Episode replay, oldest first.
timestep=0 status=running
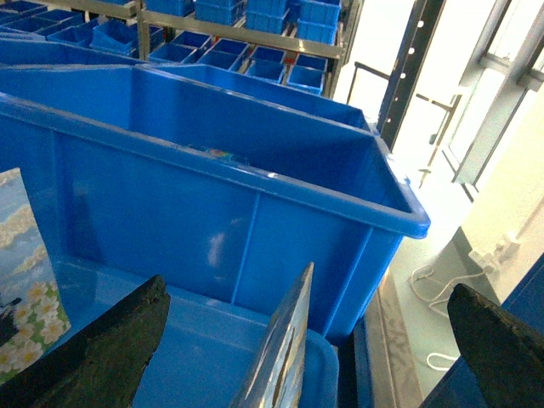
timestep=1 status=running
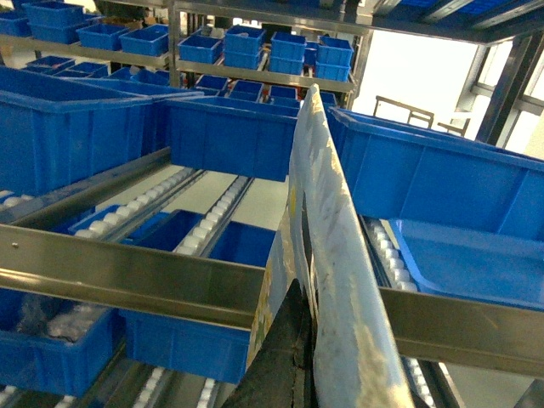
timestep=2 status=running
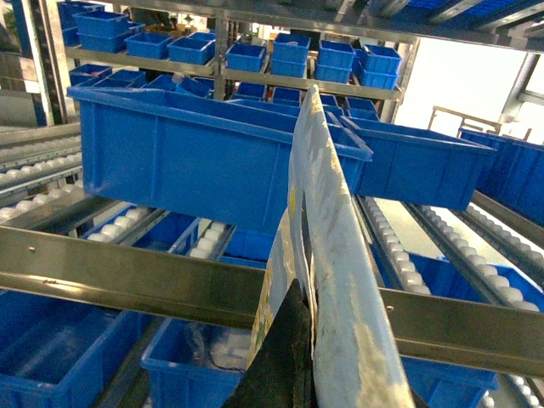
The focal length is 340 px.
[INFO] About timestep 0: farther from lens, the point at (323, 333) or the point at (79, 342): point at (323, 333)
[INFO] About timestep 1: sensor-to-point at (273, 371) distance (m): 0.065
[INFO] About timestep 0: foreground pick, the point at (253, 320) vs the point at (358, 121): point at (253, 320)
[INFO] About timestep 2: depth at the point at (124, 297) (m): 0.438
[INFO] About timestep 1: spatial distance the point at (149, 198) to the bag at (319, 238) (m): 0.651
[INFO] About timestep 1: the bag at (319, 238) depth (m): 0.081
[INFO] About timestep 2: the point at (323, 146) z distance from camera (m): 0.089
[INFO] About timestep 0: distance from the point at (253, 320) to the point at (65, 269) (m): 0.199
